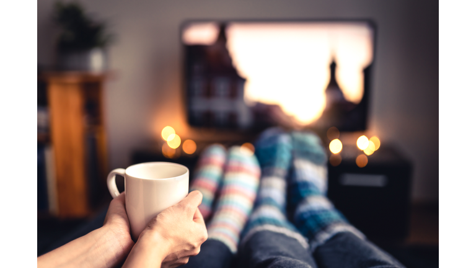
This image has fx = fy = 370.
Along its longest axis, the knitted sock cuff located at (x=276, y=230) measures 4.8 inches.
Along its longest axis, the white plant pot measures 8.1 inches.
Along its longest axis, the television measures 31.6 inches.
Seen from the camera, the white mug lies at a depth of 21.5 inches.
